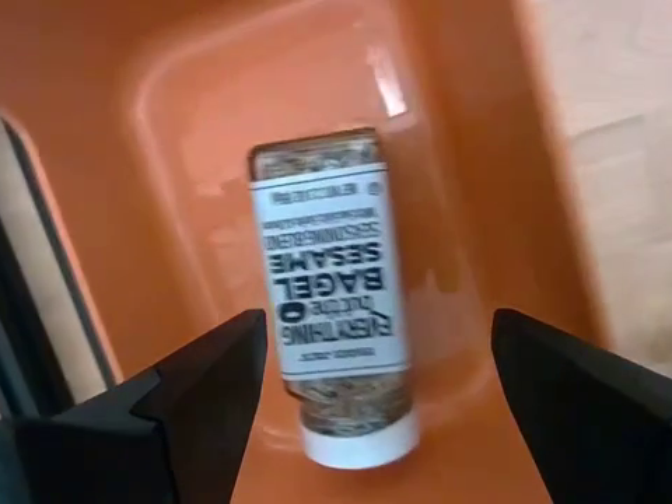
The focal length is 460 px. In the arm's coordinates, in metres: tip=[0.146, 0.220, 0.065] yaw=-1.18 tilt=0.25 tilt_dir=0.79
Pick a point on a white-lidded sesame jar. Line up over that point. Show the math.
White-lidded sesame jar: at (331, 286)
Spot straight below the gripper: (377, 308)
Offset right in the picture ≈ -0.014 m
Offset up in the picture ≈ 0.007 m
Picture right, in the arm's axes = (cos(yaw), sin(yaw)) = (cos(-1.18), sin(-1.18)) = (0.381, -0.925)
Picture up, in the arm's axes = (-sin(yaw), cos(yaw)) = (0.925, 0.381)
Move = offset right × picture right + offset up × picture up = -0.014 × (0.381, -0.925) + 0.007 × (0.925, 0.381) = (0.001, 0.016) m
Goal = tip + move = (0.146, 0.220) + (0.001, 0.016) = (0.147, 0.236) m
Length of the move = √(0.001² + 0.016²) = 0.016 m
Lined up already (within 0.02 m)? 0.016 < 0.02, so yes
